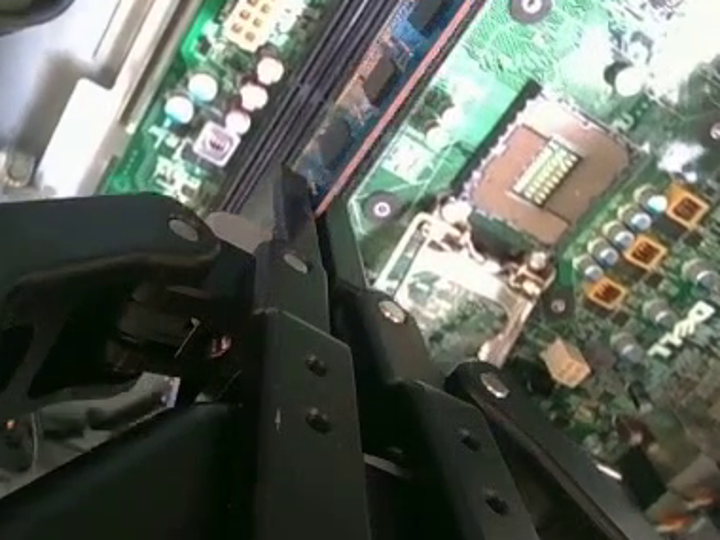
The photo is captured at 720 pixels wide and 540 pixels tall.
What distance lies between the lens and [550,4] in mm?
215

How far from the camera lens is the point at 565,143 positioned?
0.774 ft

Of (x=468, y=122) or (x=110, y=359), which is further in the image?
(x=468, y=122)

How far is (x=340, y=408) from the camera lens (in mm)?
88

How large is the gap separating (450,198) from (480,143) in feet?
0.065

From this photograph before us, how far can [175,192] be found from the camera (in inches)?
9.15

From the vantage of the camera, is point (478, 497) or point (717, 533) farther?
point (717, 533)

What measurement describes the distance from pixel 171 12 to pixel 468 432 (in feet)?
0.543

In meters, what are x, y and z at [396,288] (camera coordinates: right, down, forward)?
(0.012, 0.006, 0.248)

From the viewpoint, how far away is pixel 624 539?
9.7cm

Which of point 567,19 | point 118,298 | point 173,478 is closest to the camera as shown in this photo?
point 173,478

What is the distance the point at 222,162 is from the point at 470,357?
11.6cm

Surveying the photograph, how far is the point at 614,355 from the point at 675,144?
0.078 metres

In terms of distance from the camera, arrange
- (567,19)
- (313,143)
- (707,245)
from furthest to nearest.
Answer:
(707,245)
(567,19)
(313,143)

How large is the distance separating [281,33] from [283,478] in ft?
0.515

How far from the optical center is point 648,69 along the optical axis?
22.9cm

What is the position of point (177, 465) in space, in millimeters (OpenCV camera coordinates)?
(-19, 20, 77)

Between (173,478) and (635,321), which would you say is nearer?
(173,478)

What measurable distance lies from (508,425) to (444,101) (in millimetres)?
137

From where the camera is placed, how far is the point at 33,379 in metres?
0.093

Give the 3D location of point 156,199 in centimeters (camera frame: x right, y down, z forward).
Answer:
(-3.1, -1.1, 11.3)

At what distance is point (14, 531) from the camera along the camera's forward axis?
6.0 centimetres

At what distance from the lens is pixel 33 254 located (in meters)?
0.084
